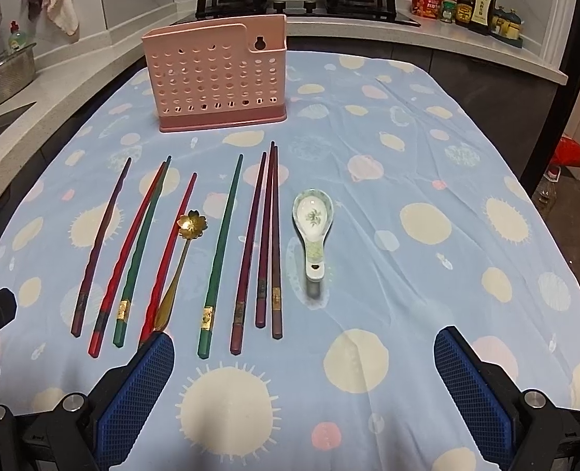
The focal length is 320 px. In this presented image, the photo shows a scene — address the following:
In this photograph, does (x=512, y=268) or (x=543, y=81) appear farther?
(x=543, y=81)

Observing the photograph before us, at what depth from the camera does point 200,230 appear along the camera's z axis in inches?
11.23

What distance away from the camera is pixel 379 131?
15.89 inches

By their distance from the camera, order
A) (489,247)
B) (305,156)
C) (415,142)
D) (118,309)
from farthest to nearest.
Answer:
(415,142) > (305,156) > (489,247) > (118,309)

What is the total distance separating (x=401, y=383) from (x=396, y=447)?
4.5 centimetres

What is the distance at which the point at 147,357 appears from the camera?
90 mm

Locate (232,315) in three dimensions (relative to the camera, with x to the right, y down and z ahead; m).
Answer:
(-0.043, 0.059, 0.230)

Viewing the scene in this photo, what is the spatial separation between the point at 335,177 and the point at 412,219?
0.306 feet

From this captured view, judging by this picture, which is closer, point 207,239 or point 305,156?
point 207,239

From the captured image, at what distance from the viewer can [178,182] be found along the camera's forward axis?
33.6cm

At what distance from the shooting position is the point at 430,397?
18.1cm

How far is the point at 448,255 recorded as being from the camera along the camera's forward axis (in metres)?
0.263

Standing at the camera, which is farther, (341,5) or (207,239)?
(341,5)

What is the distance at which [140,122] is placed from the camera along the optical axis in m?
0.441

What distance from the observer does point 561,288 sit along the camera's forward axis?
0.763ft

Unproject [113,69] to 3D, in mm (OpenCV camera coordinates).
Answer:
(-401, -374, 574)

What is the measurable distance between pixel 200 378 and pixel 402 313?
154 millimetres

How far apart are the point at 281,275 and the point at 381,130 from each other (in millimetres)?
266

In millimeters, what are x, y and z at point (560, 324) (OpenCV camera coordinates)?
(244, 80, 206)

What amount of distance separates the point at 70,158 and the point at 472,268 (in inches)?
20.58

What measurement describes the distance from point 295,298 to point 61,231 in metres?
0.266

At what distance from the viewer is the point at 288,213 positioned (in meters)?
0.302

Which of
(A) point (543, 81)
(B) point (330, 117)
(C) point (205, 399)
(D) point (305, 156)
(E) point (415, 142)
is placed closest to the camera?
(C) point (205, 399)
